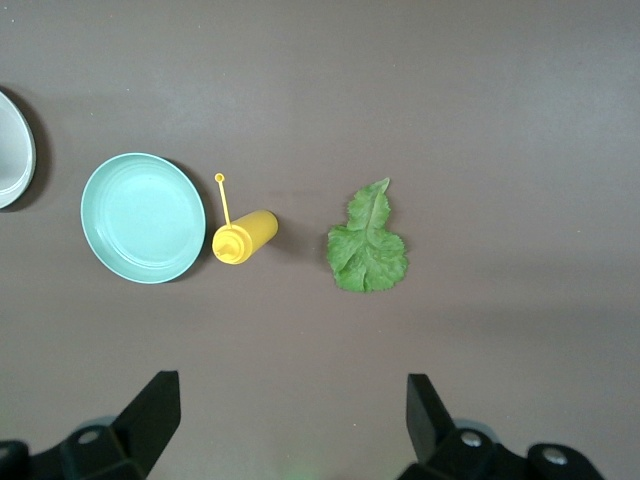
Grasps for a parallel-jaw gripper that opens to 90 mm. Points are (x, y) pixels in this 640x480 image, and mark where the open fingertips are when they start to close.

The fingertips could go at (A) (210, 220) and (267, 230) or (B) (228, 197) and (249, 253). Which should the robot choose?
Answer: A

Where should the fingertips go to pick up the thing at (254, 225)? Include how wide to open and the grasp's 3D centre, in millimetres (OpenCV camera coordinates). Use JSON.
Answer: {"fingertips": [[231, 269], [243, 204]], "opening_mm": 83, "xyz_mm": [-102, -5, 465]}

